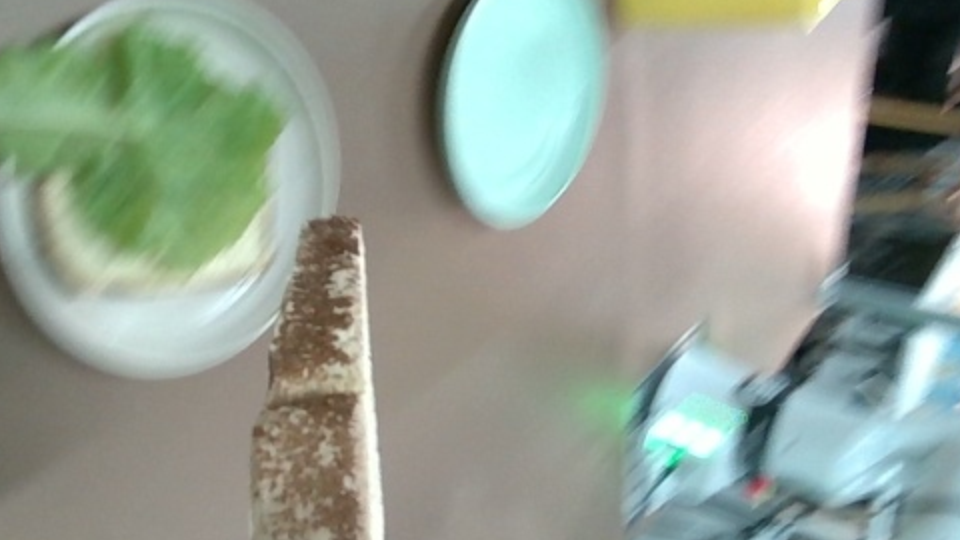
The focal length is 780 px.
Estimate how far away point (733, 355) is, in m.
1.205
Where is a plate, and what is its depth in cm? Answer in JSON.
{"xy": [525, 71], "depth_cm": 63.0}
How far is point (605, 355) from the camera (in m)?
0.881
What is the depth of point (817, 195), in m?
1.314
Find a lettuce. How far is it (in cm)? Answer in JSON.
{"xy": [161, 145], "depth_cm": 40.2}
